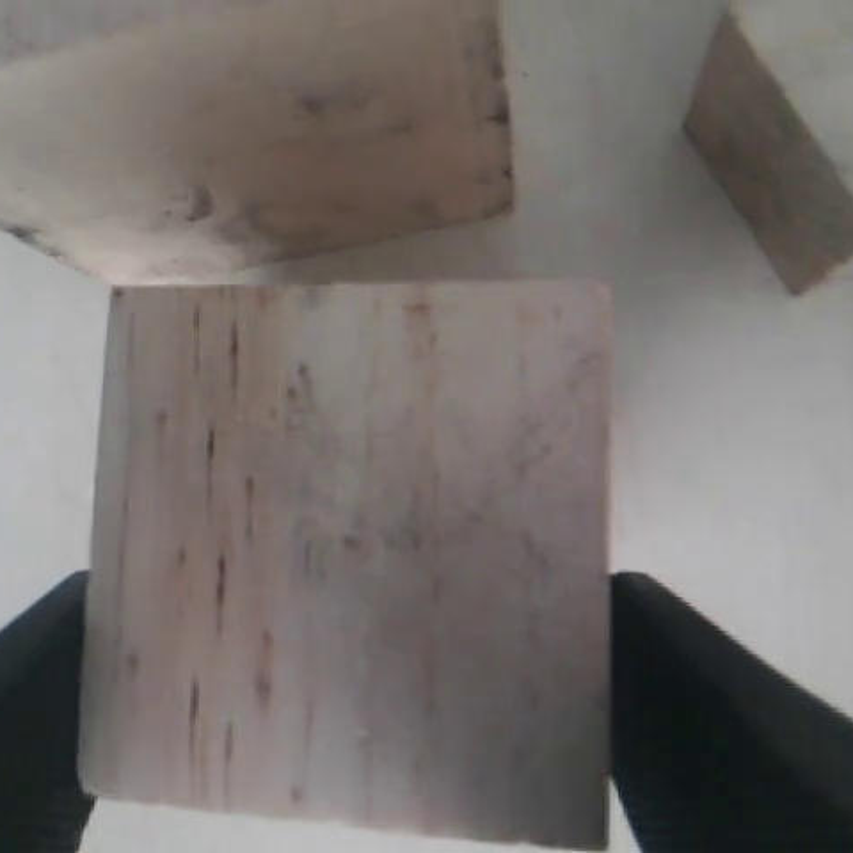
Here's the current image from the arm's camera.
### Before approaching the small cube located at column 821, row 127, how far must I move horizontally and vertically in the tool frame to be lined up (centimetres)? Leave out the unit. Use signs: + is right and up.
5.7, 6.6

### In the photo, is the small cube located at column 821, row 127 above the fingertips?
Yes.

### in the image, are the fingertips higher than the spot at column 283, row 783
Yes.

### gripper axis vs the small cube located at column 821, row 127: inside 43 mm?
No.

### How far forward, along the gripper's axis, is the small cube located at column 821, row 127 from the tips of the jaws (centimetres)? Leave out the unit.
1.4

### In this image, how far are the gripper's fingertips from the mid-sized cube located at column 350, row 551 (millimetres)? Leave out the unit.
31

